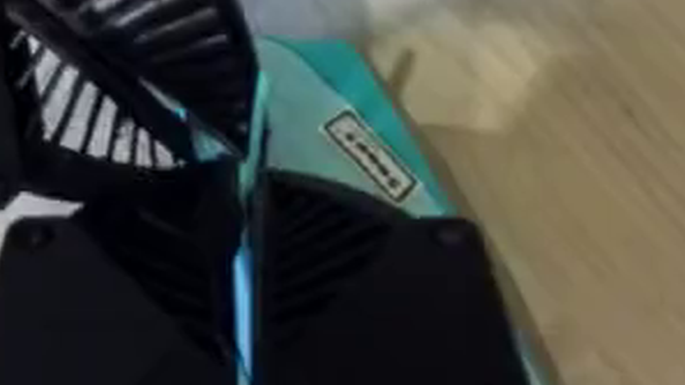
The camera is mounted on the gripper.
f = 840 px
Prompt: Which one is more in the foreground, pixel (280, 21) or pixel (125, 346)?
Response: pixel (125, 346)

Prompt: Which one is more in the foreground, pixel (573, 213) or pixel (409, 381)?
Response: pixel (409, 381)

